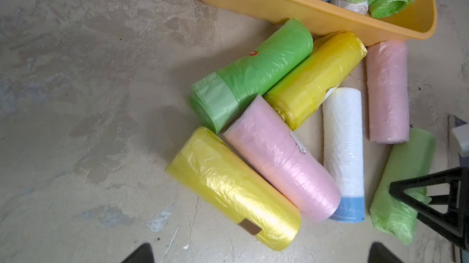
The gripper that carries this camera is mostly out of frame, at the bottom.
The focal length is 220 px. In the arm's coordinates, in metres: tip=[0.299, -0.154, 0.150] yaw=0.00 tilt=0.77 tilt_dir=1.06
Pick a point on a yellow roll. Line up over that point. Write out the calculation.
Yellow roll: pixel (234, 187)
Where the gripper would land: (203, 207)
Offset right in the image: about 0.016 m
Offset up in the image: about 0.020 m
Image right, in the arm's axes = (cos(yaw), sin(yaw)) = (cos(0.00), sin(0.00)) = (1.000, 0.000)
Image up, in the arm's axes = (-sin(yaw), cos(yaw)) = (0.000, 1.000)
Move = offset right * image right + offset up * image up = 0.016 * (1.000, 0.000) + 0.020 * (0.000, 1.000) = (0.016, 0.020) m
New position = tip + move = (0.299, -0.154) + (0.016, 0.020) = (0.315, -0.134) m
Distance to move = sqrt(0.016^2 + 0.020^2) = 0.026 m
Already lined up (within 0.02 m)? 0.026 >= 0.02, so no
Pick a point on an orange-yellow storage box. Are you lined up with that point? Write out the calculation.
Orange-yellow storage box: pixel (265, 1)
Where the gripper would land: (203, 207)
Offset right in the image: about 0.039 m
Offset up in the image: about 0.181 m
Image right, in the arm's axes = (cos(yaw), sin(yaw)) = (cos(0.00), sin(0.00)) = (1.000, 0.000)
Image up, in the arm's axes = (-sin(yaw), cos(yaw)) = (0.000, 1.000)
Move = offset right * image right + offset up * image up = 0.039 * (1.000, 0.000) + 0.181 * (0.000, 1.000) = (0.039, 0.181) m
New position = tip + move = (0.299, -0.154) + (0.039, 0.181) = (0.338, 0.027) m
Distance to move = sqrt(0.039^2 + 0.181^2) = 0.185 m
Lined up (within 0.02 m)? 0.185 >= 0.02, so no
